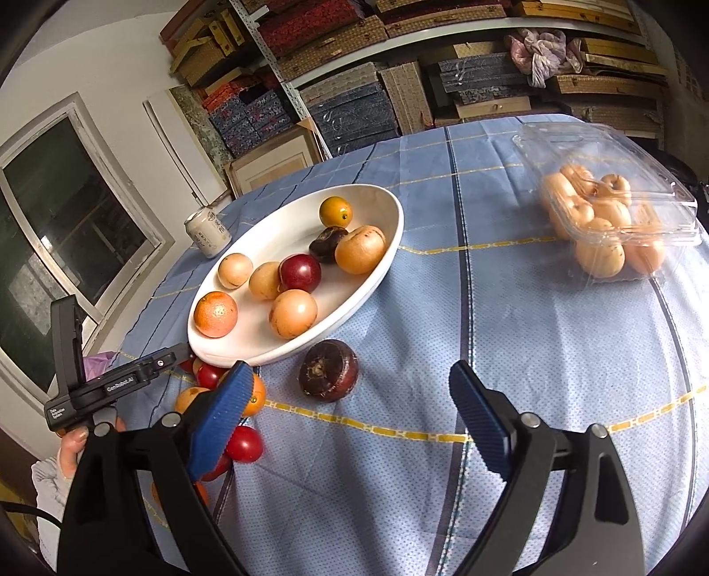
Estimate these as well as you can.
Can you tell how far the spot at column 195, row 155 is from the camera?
1.281 m
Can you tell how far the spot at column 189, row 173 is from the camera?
1.268 m
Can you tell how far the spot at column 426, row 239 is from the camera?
0.248 m
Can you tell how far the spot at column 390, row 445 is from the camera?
0.137 m
